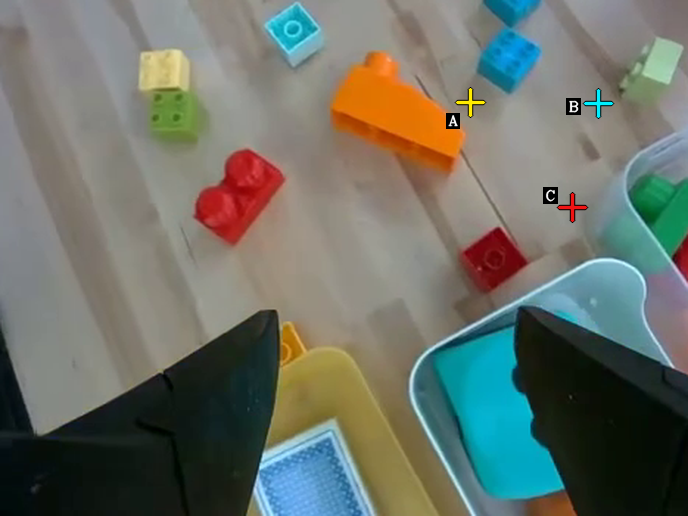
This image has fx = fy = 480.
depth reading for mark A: 35.5 cm
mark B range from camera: 34.4 cm
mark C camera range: 33.3 cm
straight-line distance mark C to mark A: 10.7 cm
